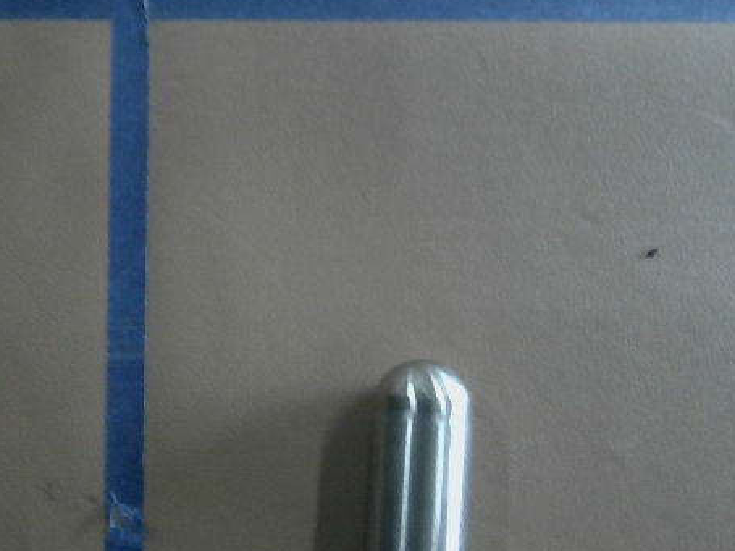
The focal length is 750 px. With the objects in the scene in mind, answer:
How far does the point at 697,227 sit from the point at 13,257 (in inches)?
6.96

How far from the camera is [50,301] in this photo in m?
0.187

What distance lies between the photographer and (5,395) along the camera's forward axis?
185 millimetres

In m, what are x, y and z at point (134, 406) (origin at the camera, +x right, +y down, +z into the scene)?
(-0.059, 0.033, 0.187)

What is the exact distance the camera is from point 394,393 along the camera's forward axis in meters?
0.182

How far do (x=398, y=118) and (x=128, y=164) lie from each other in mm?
71

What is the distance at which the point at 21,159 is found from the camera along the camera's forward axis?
18.9cm

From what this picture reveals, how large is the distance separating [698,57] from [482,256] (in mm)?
79

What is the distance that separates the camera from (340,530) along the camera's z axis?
0.188m

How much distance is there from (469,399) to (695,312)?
6.7cm

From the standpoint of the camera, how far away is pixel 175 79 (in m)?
0.194

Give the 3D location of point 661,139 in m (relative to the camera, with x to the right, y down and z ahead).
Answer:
(0.077, -0.036, 0.202)

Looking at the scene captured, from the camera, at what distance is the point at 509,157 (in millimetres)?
199

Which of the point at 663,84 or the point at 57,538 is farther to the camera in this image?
the point at 663,84

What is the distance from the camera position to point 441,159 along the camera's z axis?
198 millimetres

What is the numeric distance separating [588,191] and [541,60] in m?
0.037

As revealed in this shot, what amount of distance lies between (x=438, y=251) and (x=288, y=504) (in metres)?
0.075

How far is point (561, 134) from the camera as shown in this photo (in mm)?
200

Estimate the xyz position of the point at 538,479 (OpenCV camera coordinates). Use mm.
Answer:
(44, 52, 193)
